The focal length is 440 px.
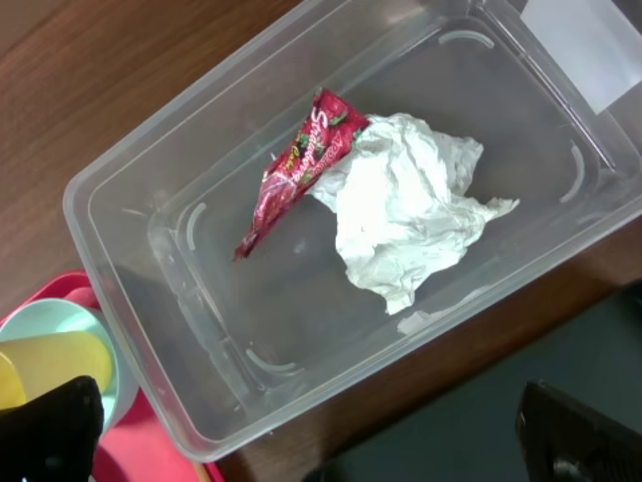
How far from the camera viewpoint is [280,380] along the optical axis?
1.053 feet

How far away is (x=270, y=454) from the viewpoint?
32.2cm

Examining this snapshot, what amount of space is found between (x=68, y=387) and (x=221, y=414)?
26.8 centimetres

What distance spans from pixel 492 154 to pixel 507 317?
114 mm

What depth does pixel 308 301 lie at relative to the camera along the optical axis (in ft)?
1.061

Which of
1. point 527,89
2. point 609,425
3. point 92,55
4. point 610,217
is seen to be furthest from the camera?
point 92,55

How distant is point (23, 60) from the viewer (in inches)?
15.91

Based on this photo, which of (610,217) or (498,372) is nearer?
(610,217)

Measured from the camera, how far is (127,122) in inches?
14.77

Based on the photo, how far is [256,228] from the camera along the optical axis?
1.035ft

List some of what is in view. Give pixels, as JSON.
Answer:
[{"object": "clear tub", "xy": [139, 267]}]

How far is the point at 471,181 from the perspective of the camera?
0.292 meters

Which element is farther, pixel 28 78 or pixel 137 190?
pixel 28 78

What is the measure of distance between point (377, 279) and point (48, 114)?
338 millimetres

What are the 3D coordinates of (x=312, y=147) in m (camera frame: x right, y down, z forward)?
(-0.006, -0.065, 0.302)

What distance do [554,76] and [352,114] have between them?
14.1 cm

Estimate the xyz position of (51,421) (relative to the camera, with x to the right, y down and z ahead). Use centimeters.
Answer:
(-4.8, 3.2, 7.6)

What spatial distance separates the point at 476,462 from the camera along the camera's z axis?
0.295 m
